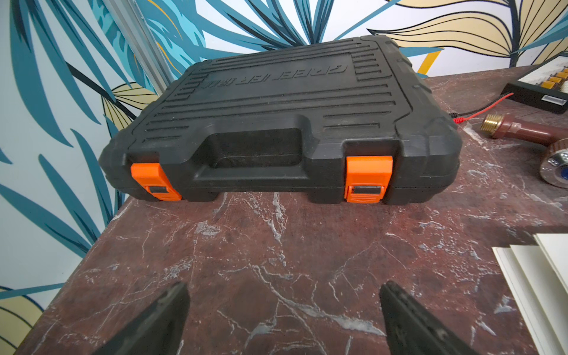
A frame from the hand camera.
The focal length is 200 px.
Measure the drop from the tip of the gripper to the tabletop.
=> I'd estimate 8.5 cm.
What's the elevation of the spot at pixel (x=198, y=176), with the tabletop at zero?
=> Its height is 5.1 cm.
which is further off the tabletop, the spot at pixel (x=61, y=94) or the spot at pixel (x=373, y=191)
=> It's the spot at pixel (x=61, y=94).
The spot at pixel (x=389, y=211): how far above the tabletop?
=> Its height is 0.0 cm.
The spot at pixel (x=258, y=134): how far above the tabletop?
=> It's 6.9 cm up.
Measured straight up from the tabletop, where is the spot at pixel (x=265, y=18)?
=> It's 11.7 cm up.
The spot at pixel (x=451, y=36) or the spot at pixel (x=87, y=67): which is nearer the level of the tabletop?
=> The spot at pixel (x=451, y=36) is lower.
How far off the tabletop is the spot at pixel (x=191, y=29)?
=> Its height is 12.1 cm.
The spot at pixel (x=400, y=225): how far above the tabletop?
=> It's 0.0 cm up.
